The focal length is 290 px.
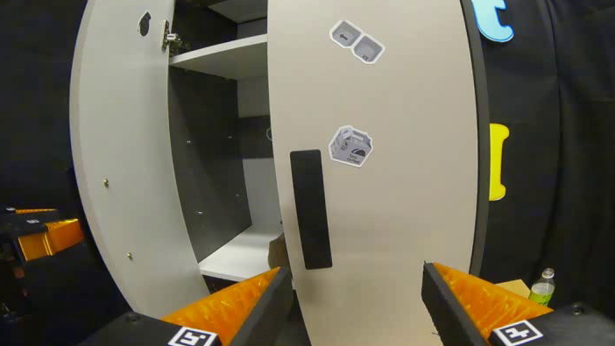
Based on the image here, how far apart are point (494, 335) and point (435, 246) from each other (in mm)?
312

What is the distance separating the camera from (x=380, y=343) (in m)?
0.382

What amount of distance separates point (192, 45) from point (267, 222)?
0.543 meters

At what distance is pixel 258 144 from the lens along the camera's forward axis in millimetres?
732

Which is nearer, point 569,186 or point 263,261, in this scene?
point 263,261

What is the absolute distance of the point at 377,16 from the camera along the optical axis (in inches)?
11.30

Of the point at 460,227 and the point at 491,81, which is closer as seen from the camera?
the point at 460,227

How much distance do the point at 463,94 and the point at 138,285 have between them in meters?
0.559

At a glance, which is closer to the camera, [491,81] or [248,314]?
[248,314]

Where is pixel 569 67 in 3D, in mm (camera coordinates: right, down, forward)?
(1023, -448, 665)

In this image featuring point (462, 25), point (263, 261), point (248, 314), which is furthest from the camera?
point (263, 261)

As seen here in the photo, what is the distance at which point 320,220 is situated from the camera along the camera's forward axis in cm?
33.8

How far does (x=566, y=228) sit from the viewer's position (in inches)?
30.84

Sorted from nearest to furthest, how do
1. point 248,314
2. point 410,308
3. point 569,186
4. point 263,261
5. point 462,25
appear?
1. point 248,314
2. point 462,25
3. point 410,308
4. point 263,261
5. point 569,186

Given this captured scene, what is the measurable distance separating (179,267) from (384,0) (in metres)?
0.578

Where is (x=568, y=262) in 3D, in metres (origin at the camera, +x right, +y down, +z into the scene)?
(1.076, 0.489, 0.755)

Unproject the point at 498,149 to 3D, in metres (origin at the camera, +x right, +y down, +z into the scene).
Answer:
(0.720, -0.087, 0.882)

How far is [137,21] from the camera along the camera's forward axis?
0.331 metres

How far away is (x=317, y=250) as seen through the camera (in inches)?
13.63

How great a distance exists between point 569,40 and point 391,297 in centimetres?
123.3

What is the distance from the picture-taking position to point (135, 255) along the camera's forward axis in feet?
1.165

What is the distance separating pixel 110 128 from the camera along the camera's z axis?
0.325m

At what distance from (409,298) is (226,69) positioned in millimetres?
601
